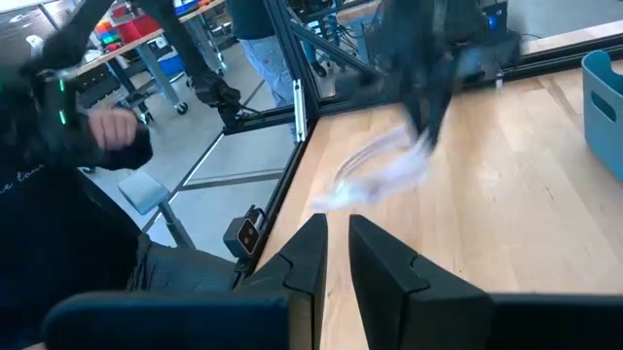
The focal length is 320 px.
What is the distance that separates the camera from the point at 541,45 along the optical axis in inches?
28.12

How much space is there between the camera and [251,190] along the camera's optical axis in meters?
2.20

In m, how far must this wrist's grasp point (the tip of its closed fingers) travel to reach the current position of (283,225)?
0.43

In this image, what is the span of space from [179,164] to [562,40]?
2.82 meters

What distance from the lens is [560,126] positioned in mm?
492

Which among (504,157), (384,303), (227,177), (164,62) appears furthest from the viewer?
(164,62)

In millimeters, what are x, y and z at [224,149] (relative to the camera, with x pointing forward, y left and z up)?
(2886, 784, 221)

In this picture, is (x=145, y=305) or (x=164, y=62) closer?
(x=145, y=305)

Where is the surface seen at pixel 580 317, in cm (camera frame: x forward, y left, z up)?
(3.5, -3.0, -1.6)

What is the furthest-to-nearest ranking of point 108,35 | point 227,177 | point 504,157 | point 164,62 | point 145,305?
1. point 164,62
2. point 108,35
3. point 227,177
4. point 504,157
5. point 145,305

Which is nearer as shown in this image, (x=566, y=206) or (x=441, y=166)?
(x=566, y=206)

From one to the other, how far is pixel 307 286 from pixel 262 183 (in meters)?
2.19

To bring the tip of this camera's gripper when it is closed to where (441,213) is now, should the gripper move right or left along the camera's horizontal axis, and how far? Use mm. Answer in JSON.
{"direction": "right", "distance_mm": 171}

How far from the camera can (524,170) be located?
44.7cm

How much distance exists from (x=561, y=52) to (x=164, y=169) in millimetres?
2964

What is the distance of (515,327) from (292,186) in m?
0.58

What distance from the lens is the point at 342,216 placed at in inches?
19.50

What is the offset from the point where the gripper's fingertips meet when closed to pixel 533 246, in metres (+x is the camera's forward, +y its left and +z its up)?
(0.245, -0.242, -0.064)

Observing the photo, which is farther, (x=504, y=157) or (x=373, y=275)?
(x=504, y=157)

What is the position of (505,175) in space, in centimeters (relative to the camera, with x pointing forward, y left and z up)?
(45.2, -28.1, -0.3)

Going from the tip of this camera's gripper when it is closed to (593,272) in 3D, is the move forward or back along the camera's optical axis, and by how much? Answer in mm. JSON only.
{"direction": "forward", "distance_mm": 204}

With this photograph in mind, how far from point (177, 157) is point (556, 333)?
10.845 feet

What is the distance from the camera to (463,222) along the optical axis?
1.351 feet

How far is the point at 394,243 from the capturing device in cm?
8.2

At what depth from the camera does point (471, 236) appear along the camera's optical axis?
0.39 m

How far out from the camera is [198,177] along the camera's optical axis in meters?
2.61

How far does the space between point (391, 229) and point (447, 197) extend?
9.5cm
